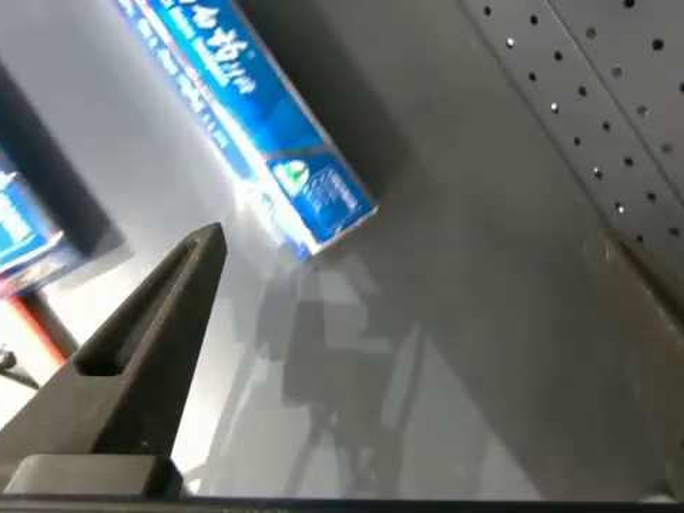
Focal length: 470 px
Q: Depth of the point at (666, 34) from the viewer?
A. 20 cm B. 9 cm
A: A.
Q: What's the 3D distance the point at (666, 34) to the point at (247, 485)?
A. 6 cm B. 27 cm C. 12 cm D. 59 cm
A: B.
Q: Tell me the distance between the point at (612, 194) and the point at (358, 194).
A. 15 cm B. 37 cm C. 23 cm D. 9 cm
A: A.
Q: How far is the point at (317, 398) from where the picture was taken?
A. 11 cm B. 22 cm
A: B.
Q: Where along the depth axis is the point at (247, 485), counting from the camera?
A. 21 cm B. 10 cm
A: A.
